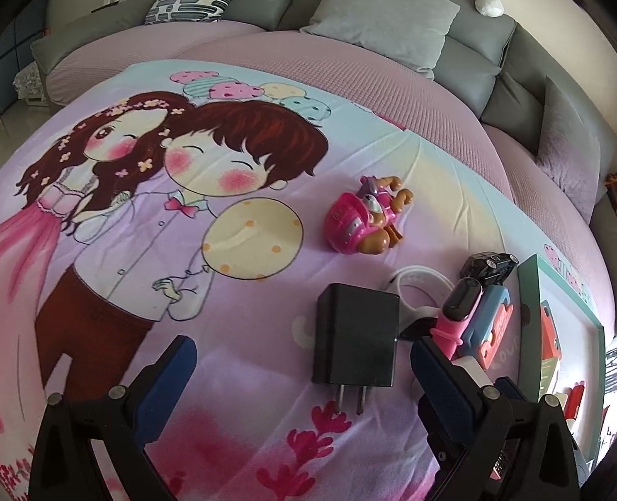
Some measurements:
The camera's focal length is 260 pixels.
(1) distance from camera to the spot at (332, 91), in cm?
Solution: Approximately 33.0 centimeters
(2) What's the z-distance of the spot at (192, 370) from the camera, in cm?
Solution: Approximately 9.7 centimeters
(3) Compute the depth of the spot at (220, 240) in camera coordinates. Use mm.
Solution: Approximately 155 millimeters
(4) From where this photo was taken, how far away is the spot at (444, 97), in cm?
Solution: Approximately 48.7 centimeters
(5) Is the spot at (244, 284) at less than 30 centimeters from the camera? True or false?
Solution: True
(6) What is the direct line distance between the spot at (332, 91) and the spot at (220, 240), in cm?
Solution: Approximately 30.6 centimeters
